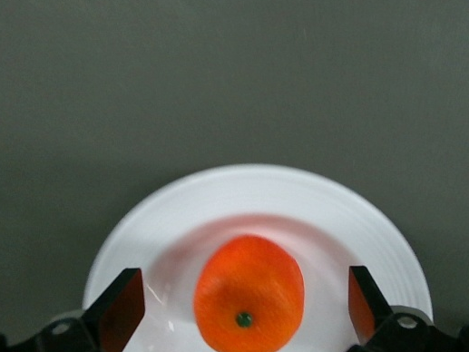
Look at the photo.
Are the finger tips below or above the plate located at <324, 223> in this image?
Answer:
below
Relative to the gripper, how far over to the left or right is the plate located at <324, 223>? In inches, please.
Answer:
right 1.8
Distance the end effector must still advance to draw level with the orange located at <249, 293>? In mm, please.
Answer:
24
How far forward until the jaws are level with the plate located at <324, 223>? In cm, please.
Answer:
6.3
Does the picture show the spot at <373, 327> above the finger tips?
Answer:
no
